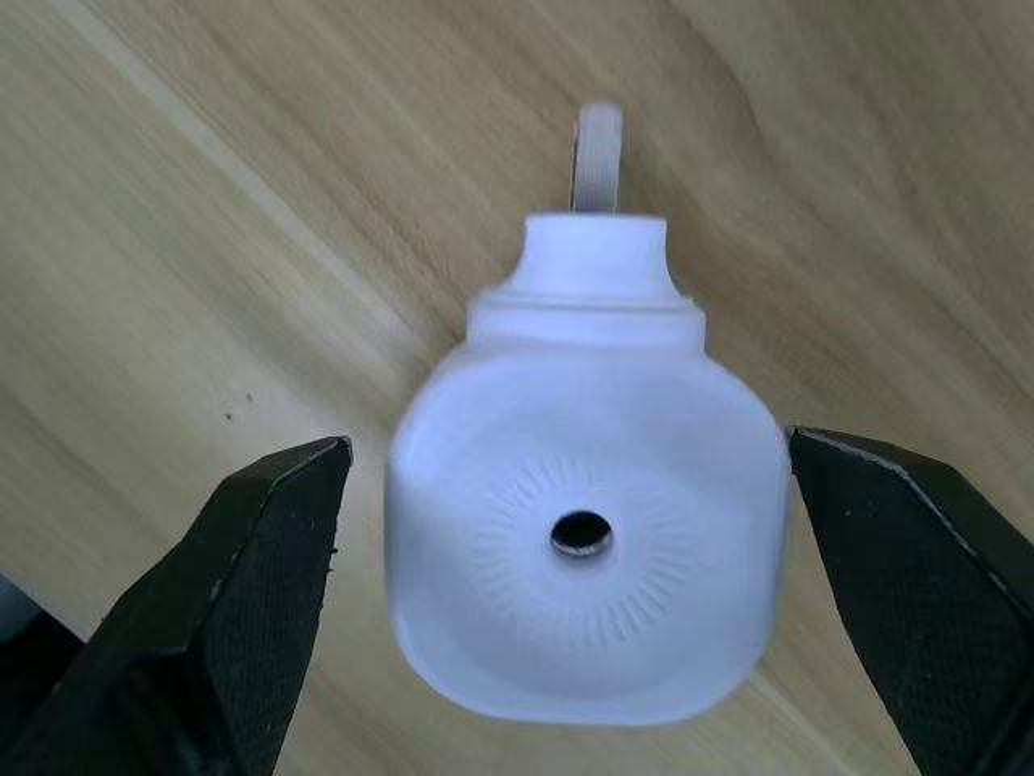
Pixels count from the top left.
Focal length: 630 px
Operator: From where this photo was taken, how far away is the white mosquito repellent heater (millimetres)? Tell me briefly.
Robot: Around 88 mm.
Operator: Can I get the width of the white mosquito repellent heater (millimetres)? Tell me briefly.
Robot: 50 mm, roughly.
Operator: How long is the white mosquito repellent heater at its longest point (millimetres)? Tell me briefly.
Robot: Somewhere around 96 mm.
